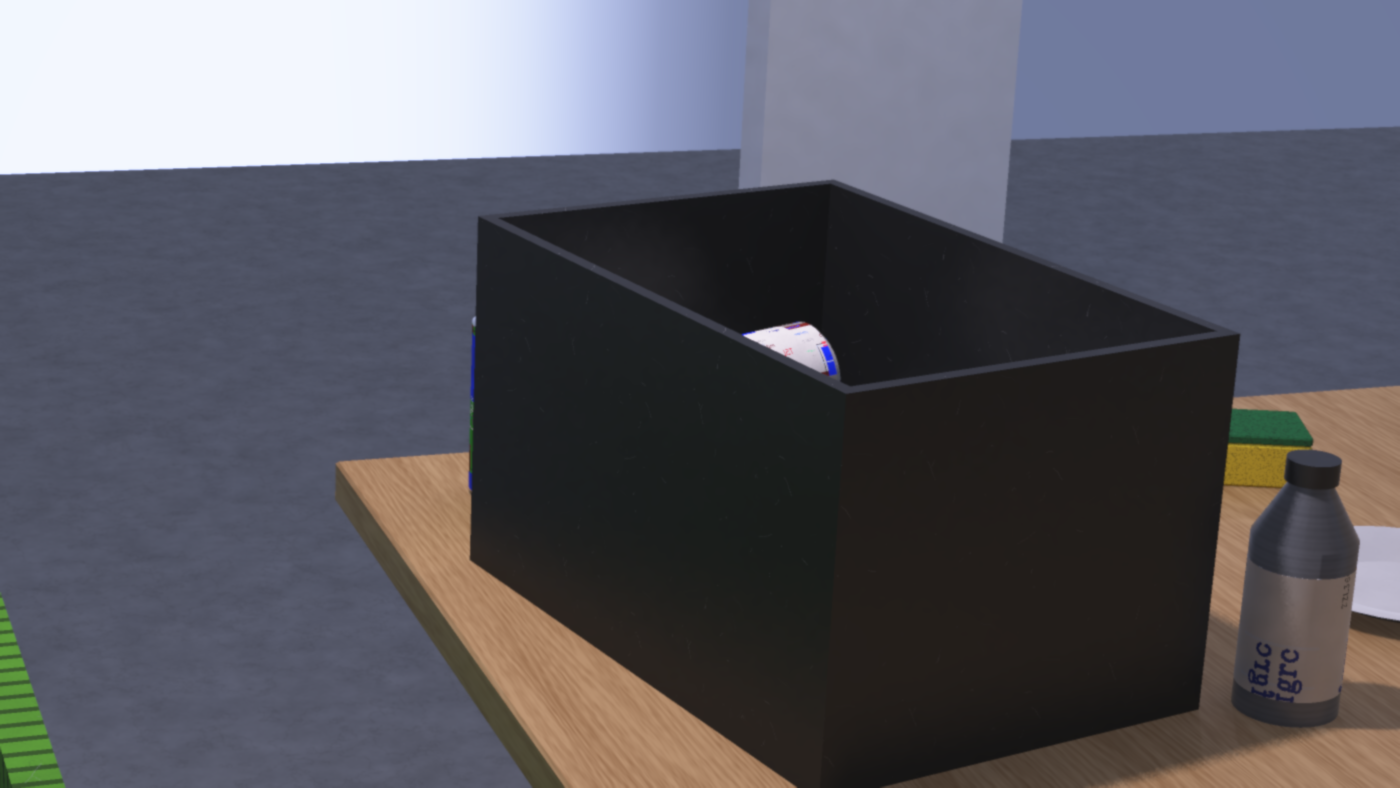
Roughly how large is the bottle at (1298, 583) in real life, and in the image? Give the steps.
Physical span ≈ 15.4 cm
Edges: (1281, 725), (1315, 450)
Span in pixels = sqrt((1315 - 1281)^2 + (725 - 450)^2) = 277 px
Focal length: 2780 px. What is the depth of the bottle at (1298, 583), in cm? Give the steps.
Depth = focal length * physical span / span in pixels = 2780 * 15.4 / 277 = 154.6 cm
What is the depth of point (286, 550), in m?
4.001
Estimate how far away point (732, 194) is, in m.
1.747
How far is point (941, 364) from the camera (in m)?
1.710
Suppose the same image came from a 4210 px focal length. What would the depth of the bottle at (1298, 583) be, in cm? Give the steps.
Depth = focal length * physical span / span in pixels = 4210 * 15.4 / 277 = 234.1 cm
